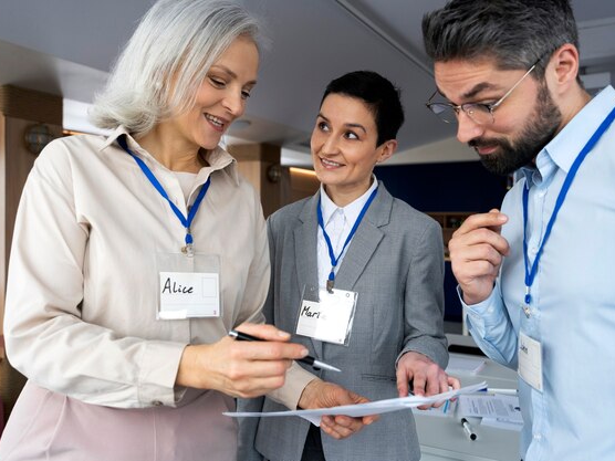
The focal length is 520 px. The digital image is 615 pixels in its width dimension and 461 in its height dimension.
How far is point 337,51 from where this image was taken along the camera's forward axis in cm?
551

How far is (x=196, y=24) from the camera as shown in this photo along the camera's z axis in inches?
48.2

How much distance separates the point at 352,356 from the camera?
181 centimetres

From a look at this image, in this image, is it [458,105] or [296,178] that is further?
[296,178]

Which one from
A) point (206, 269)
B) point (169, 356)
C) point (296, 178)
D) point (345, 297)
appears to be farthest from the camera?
point (296, 178)

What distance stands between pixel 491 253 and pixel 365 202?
2.79 ft

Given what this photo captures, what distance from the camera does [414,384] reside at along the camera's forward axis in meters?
1.51

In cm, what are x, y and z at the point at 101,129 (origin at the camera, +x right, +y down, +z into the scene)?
(-53, -26, 134)

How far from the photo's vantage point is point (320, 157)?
2.07 metres

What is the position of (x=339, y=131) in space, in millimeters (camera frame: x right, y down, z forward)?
(123, -388, 2038)

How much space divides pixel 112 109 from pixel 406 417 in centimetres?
136

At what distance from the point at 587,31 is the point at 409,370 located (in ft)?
15.5

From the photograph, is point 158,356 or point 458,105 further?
point 458,105

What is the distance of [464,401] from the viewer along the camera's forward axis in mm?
2558

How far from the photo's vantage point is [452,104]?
1.37m

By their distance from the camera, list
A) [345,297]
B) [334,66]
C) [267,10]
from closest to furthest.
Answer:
[345,297]
[267,10]
[334,66]

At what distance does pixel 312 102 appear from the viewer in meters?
6.84

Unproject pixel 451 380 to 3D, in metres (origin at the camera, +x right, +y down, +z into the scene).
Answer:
(0.41, 0.42, 1.47)

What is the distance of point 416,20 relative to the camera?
506 centimetres

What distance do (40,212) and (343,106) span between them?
1254 mm

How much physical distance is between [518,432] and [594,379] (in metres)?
1.26

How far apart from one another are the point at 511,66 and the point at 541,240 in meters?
0.41
